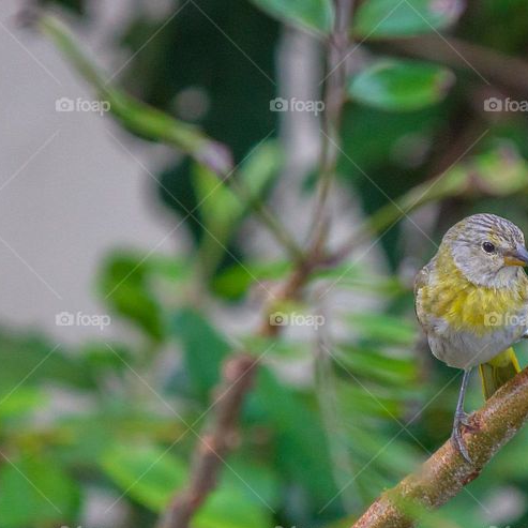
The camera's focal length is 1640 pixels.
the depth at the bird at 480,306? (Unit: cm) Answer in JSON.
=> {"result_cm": 60.8}
